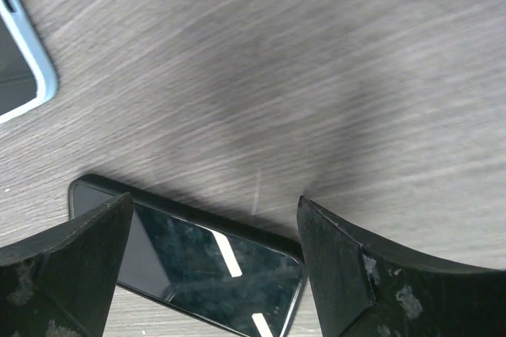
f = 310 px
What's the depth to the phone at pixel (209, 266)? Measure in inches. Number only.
7.0
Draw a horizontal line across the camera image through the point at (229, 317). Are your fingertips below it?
no
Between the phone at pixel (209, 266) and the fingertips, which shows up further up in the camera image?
the fingertips
